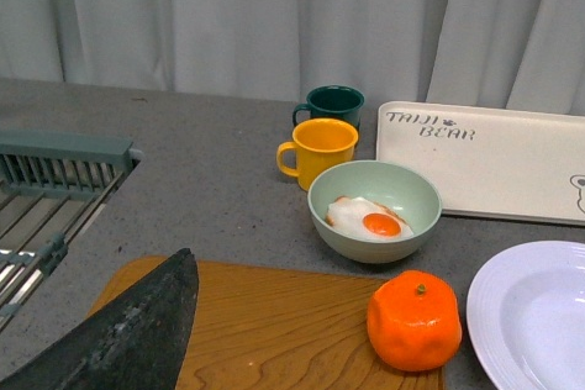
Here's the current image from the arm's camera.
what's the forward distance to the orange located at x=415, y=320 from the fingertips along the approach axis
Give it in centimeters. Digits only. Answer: 17.8
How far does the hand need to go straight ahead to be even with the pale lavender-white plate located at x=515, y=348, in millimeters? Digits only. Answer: 201
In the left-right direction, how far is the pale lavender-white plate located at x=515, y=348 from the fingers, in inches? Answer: right: 4.9
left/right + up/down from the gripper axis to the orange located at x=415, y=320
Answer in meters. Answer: right: 0.035, down: 0.201
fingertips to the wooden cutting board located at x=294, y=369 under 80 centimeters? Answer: Yes
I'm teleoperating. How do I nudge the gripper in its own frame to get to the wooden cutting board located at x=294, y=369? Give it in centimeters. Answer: left: 5.5, down: 24.9, forward: 17.4
